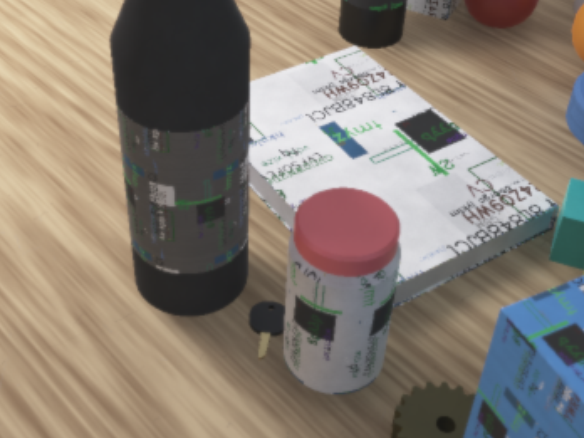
1. Could you check if the book at column 393, row 160 is closer to the camera than 35 inches?
Yes
2. How far away from the viewer does the gear at column 432, row 430 sit?
19.6 inches
3. Is the point at column 411, row 123 farther from the camera than the point at column 140, row 417?
Yes
